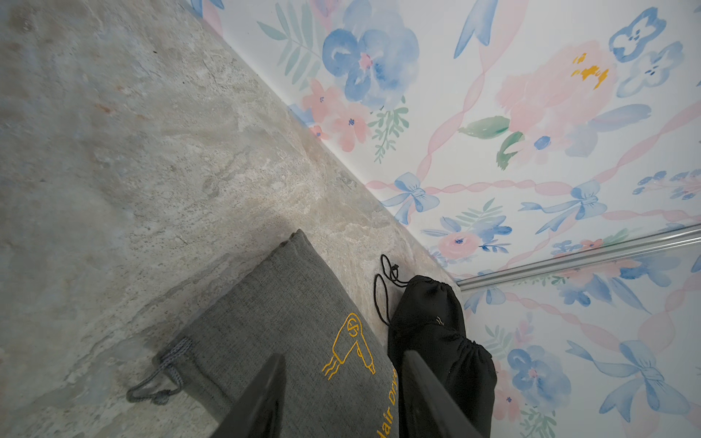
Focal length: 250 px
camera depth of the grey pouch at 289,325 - 0.235m
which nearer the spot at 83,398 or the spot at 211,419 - the spot at 83,398
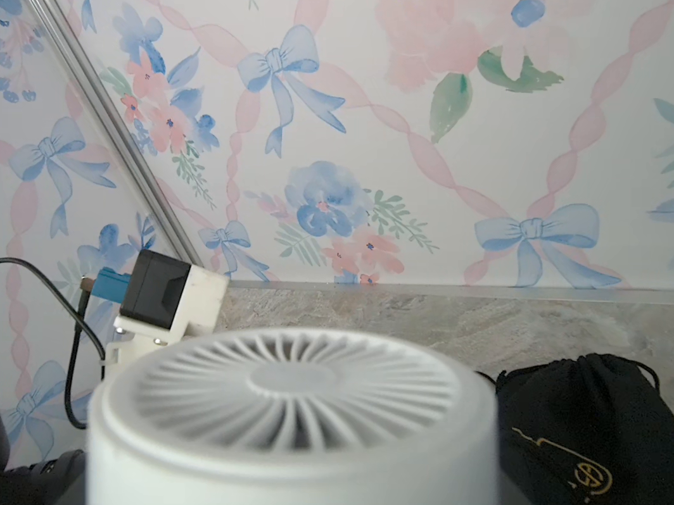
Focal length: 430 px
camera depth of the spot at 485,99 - 0.500m
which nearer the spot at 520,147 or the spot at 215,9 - the spot at 520,147
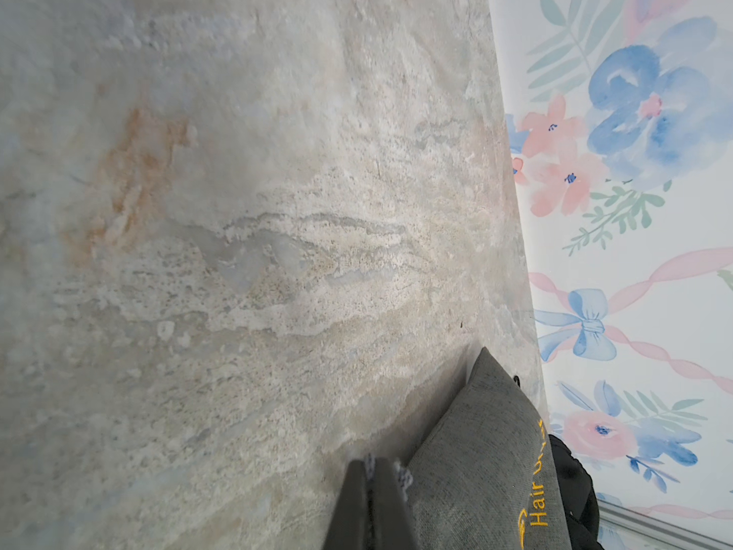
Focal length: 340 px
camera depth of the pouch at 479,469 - 0.202m
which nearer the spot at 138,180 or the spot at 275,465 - the spot at 138,180
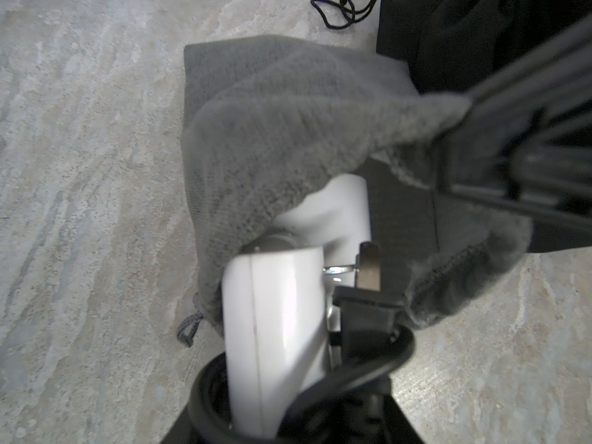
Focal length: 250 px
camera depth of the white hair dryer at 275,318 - 0.065m
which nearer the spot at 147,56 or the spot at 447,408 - the spot at 447,408
